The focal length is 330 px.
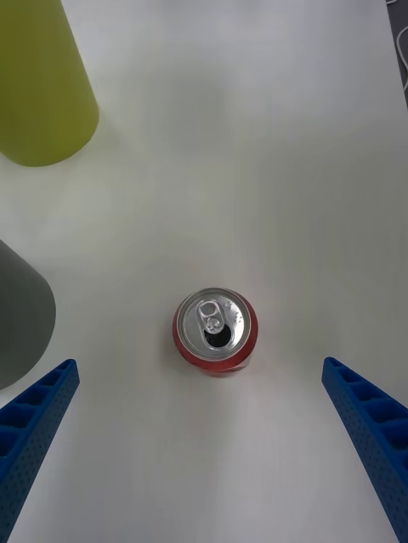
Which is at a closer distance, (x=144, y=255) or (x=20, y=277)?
(x=20, y=277)

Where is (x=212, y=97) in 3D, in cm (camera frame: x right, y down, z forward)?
(1.4, -26.0, 49.2)

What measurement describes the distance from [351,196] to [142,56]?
40.0cm

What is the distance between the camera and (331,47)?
1.676ft

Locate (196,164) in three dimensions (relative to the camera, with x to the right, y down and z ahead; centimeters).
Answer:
(-0.8, -14.8, 45.1)

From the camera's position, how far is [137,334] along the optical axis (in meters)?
0.373

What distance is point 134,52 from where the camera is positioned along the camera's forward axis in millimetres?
540

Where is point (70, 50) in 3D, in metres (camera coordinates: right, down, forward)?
(-0.156, -0.263, 0.389)

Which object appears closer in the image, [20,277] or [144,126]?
[20,277]

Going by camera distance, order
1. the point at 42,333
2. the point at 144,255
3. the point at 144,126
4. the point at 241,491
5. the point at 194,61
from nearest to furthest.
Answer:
the point at 241,491, the point at 42,333, the point at 144,255, the point at 144,126, the point at 194,61

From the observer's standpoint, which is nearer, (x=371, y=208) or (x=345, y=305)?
(x=345, y=305)

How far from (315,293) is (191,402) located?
0.180 m

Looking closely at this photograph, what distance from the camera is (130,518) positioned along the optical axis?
31.1cm

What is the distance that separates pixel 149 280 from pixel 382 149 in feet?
1.144

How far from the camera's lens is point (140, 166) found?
0.457 m

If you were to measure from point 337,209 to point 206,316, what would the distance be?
25.6 centimetres

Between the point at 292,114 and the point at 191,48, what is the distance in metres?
0.211

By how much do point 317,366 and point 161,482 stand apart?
193mm

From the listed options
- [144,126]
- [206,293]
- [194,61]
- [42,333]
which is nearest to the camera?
[206,293]

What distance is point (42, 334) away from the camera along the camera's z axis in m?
0.364

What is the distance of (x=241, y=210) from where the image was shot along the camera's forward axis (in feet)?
1.379

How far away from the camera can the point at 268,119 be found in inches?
18.50

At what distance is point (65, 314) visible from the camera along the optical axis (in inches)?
15.31
